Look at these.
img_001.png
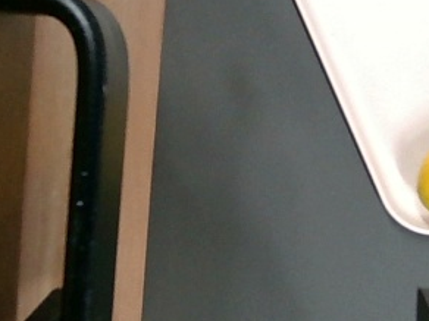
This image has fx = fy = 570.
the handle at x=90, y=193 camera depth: 121 millimeters
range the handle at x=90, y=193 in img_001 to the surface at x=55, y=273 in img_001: 75 millimeters
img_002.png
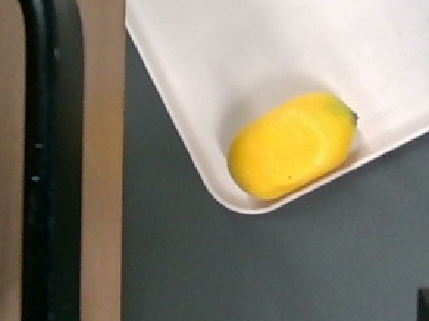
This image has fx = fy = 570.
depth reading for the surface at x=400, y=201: 354 millimeters
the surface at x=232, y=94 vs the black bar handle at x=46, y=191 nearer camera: The black bar handle at x=46, y=191
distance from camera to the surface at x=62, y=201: 118 millimeters
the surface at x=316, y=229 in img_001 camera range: 397 millimeters
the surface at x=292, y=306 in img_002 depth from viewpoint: 384 millimeters
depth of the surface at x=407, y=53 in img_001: 357 millimeters
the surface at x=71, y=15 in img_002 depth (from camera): 124 millimeters
